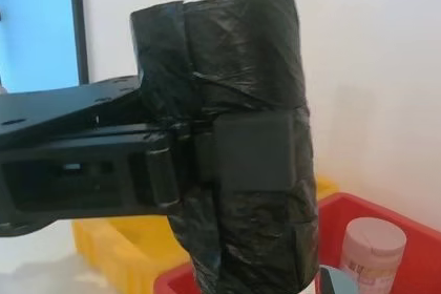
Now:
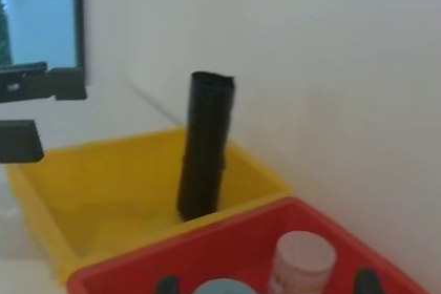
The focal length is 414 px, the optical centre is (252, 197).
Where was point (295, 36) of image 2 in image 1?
[317, 43]
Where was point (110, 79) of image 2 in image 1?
hidden
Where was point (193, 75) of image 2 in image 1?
hidden
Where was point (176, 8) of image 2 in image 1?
hidden
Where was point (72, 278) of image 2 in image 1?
[158, 282]
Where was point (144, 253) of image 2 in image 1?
hidden
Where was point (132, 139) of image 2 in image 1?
hidden
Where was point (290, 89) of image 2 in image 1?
[317, 95]
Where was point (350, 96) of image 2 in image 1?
[381, 89]
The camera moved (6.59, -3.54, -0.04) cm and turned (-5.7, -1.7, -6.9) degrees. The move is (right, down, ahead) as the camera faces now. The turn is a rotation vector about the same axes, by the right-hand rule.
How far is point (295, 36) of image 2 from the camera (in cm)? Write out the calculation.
Same point in image 1: (317, 43)
Lens distortion: small
With the camera's turn undone = (317, 43) rotated by (5.7, 1.7, 6.9) degrees = (354, 3)
Shift in x = 354 - 295 = 59 px
Pixels from centre = 354 - 252 = 102 px
Depth = (focal length · move right - pixels from centre · move ahead) / shift = (414 · 6.59 - 102 · (-0.04)) / 59 = (2728.26 - (-4.08)) / 59 = 2732.34 / 59 = 46.3 cm
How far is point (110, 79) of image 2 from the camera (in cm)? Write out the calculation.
Same point in image 1: hidden, so can't triangulate
Depth ≈ 84.3 cm
